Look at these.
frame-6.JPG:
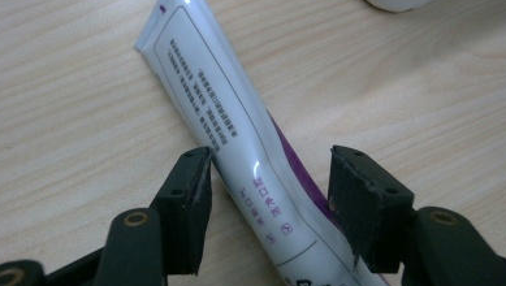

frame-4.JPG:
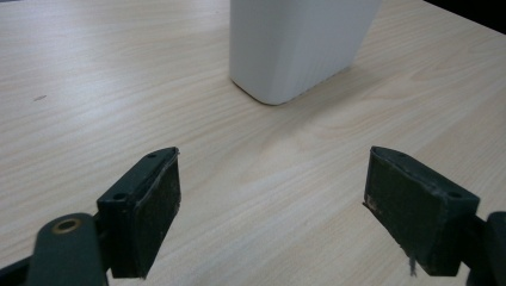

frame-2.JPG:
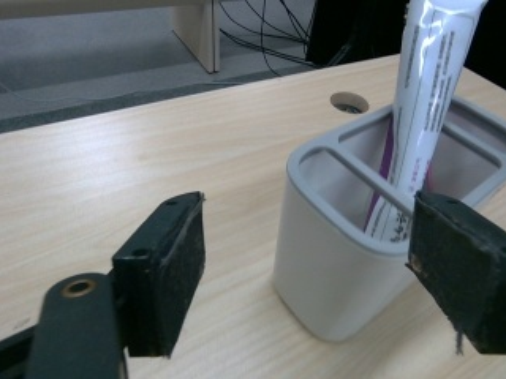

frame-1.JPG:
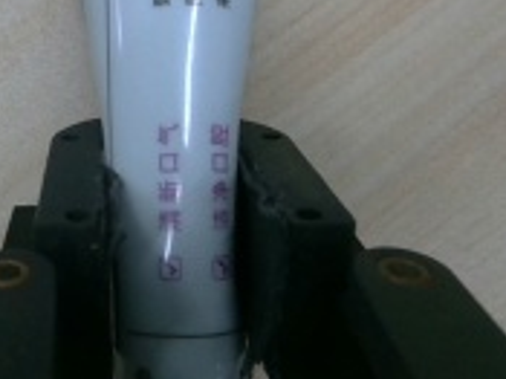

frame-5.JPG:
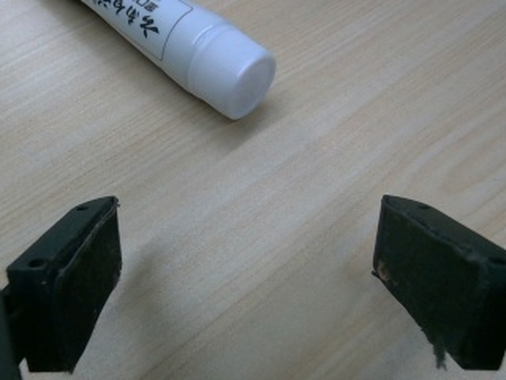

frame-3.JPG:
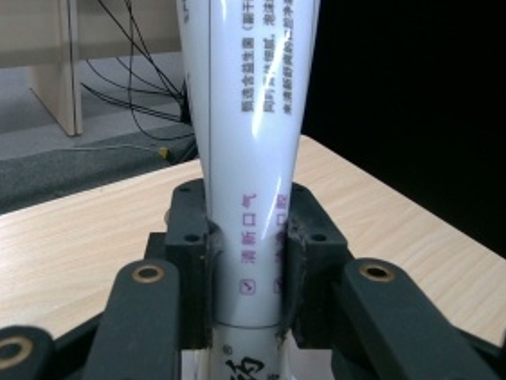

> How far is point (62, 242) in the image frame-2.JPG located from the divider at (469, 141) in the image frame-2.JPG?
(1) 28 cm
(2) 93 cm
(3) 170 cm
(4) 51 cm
1
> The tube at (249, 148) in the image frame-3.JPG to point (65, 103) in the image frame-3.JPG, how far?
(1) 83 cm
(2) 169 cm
2
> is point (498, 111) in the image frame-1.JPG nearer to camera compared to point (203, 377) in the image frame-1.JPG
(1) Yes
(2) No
2
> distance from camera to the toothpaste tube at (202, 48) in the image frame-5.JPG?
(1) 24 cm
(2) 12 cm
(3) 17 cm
2
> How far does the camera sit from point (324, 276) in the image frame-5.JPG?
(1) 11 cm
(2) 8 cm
1
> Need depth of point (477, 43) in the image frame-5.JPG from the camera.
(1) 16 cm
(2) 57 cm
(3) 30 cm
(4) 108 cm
1
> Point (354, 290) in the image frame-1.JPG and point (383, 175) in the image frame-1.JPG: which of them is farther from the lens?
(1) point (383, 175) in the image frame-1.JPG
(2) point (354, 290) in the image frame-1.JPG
1
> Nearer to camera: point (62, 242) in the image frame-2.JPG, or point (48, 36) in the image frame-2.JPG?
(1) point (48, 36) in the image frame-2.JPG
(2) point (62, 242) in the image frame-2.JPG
2
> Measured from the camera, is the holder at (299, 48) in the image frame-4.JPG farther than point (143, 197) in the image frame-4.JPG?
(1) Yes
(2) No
1
